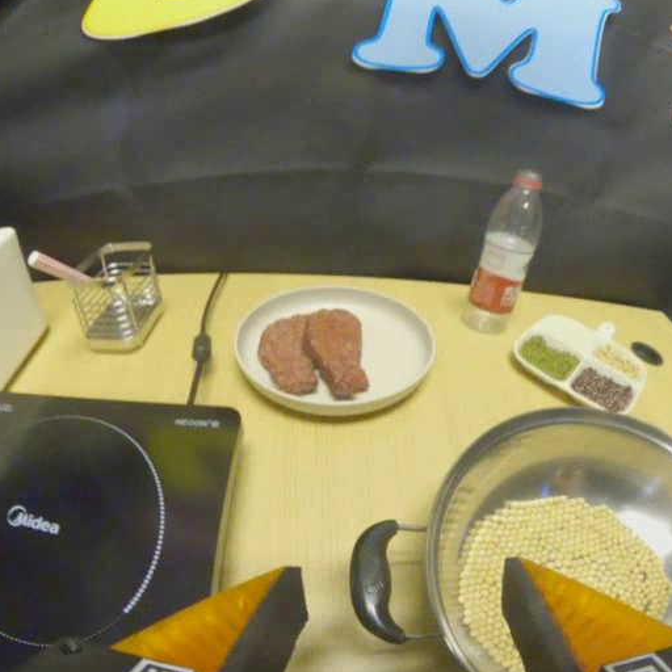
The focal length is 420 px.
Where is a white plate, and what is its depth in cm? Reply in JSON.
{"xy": [398, 344], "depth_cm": 47.2}
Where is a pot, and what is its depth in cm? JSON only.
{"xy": [567, 452], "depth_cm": 31.5}
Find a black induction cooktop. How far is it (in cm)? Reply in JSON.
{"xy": [71, 524], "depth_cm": 19.9}
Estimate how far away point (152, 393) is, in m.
0.38
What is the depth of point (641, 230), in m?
0.56
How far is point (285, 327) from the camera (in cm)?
45.5
